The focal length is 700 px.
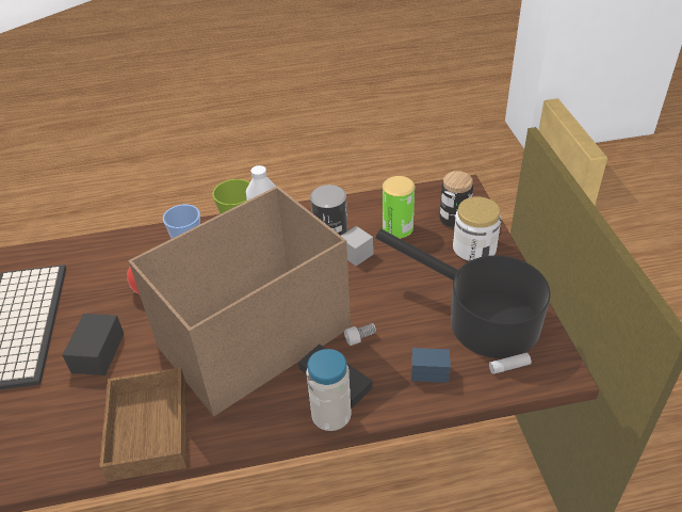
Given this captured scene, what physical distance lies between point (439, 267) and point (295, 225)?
0.28 metres

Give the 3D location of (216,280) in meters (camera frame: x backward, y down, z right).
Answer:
(-1.292, 0.045, -0.231)

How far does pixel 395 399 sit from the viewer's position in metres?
1.18

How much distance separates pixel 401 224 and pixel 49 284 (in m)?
0.72

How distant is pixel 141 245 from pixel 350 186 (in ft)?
4.70

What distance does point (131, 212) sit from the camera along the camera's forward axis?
2756 millimetres

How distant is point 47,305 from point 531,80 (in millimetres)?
2107

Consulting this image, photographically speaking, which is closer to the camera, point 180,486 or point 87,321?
point 87,321

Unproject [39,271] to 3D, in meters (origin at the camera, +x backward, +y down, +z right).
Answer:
(-1.431, 0.032, -0.619)

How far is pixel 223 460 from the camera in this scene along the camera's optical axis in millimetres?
1113

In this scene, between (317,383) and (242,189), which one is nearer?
(317,383)

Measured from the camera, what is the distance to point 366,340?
4.202 feet

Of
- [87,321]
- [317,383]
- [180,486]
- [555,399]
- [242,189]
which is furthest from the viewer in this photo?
[180,486]

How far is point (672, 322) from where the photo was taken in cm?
115.3

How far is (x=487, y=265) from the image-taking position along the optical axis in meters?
1.31

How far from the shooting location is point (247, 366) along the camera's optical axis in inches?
45.72

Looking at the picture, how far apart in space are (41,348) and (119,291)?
0.616ft

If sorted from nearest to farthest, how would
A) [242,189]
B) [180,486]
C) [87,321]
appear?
[87,321]
[242,189]
[180,486]

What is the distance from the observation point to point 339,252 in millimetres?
1159

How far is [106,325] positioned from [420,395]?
22.75 inches

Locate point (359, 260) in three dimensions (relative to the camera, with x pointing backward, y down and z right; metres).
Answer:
(-1.424, 0.010, 0.038)

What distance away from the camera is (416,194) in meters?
1.59
